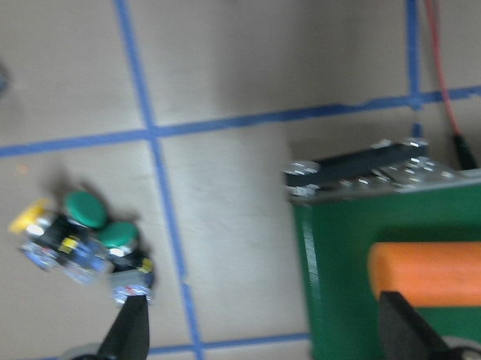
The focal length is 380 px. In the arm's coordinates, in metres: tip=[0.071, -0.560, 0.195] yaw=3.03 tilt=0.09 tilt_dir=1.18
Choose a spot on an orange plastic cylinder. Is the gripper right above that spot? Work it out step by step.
Orange plastic cylinder: at (435, 274)
Where the gripper would land: (250, 185)
Offset right in the picture ≈ 0.132 m
Offset up in the picture ≈ -0.046 m
Picture right, in the arm's axes = (cos(yaw), sin(yaw)) = (cos(3.03), sin(3.03)) = (-0.994, 0.111)
Picture up, in the arm's axes = (-sin(yaw), cos(yaw)) = (-0.111, -0.994)
Move = offset right × picture right + offset up × picture up = 0.132 × (-0.994, 0.111) + (-0.046) × (-0.111, -0.994) = (-0.126, 0.060) m
New position = tip + move = (0.071, -0.560) + (-0.126, 0.060) = (-0.055, -0.500) m
Length of the move = √((-0.126)² + 0.060²) = 0.140 m
Lined up (within 0.02 m)? 0.140 ≥ 0.02, so no
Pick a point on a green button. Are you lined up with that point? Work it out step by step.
Green button: at (83, 206)
Where the gripper would land: (250, 185)
Offset right in the picture ≈ -0.157 m
Offset up in the picture ≈ -0.015 m
Picture right, in the arm's axes = (cos(yaw), sin(yaw)) = (cos(3.03), sin(3.03)) = (-0.994, 0.111)
Picture up, in the arm's axes = (-sin(yaw), cos(yaw)) = (-0.111, -0.994)
Move = offset right × picture right + offset up × picture up = -0.157 × (-0.994, 0.111) + (-0.015) × (-0.111, -0.994) = (0.158, -0.003) m
New position = tip + move = (0.071, -0.560) + (0.158, -0.003) = (0.229, -0.563) m
Length of the move = √(0.158² + (-0.003)²) = 0.158 m
Lined up (within 0.02 m)? 0.158 ≥ 0.02, so no
